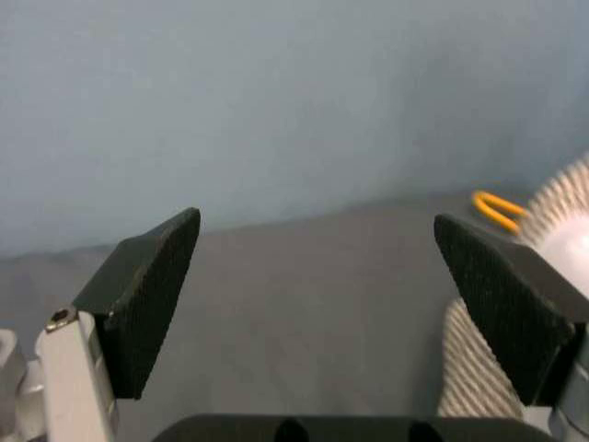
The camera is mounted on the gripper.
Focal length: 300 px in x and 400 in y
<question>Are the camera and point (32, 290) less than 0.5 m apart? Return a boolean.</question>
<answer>True</answer>
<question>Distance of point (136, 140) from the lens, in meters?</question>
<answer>0.316 m.</answer>
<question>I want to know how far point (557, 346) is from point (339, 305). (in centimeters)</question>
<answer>24.6 cm.</answer>
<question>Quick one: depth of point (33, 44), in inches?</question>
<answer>10.2 in.</answer>
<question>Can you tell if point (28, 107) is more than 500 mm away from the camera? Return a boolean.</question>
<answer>False</answer>
